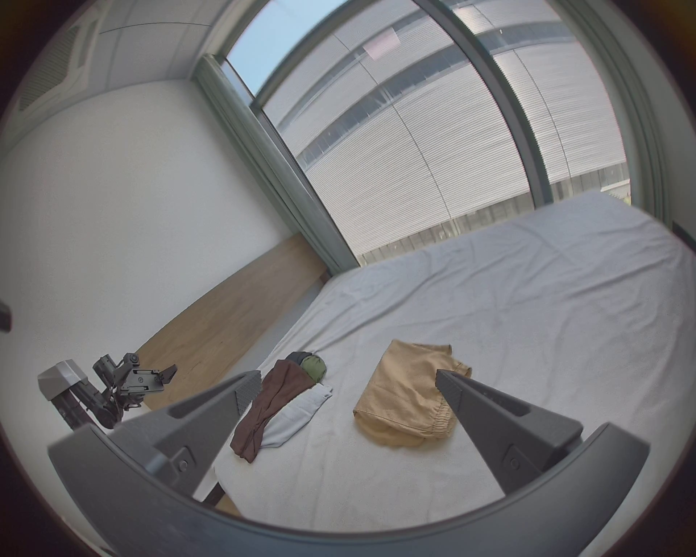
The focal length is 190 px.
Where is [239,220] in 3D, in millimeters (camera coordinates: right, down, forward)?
(-767, -413, 1198)

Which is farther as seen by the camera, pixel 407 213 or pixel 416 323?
pixel 407 213

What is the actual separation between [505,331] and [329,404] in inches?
21.30

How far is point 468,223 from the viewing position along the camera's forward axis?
103.7 centimetres

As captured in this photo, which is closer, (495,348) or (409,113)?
(495,348)

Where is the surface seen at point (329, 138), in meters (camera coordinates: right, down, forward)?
(-0.124, -0.986, 1.133)

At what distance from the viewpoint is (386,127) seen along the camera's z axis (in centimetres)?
95.1

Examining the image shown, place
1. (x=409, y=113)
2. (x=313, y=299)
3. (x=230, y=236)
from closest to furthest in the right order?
1. (x=409, y=113)
2. (x=230, y=236)
3. (x=313, y=299)

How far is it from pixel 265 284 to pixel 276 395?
75.3 cm

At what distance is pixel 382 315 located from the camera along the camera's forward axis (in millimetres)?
763

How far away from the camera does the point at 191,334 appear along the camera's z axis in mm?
769

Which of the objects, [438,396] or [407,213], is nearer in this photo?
[438,396]

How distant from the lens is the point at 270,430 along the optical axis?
0.474 m

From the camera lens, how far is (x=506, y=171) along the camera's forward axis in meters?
0.786

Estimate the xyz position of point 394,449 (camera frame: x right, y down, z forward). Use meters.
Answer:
(0.102, 0.367, 0.309)

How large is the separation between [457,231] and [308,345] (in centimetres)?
112.0

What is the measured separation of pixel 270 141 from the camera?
1149 millimetres

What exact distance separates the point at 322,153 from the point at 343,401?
1479mm

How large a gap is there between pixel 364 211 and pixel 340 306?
0.712m

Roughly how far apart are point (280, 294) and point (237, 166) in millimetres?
1125

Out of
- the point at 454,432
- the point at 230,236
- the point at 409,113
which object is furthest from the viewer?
the point at 230,236

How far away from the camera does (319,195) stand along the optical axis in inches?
55.28

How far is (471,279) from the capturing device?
62.6 cm
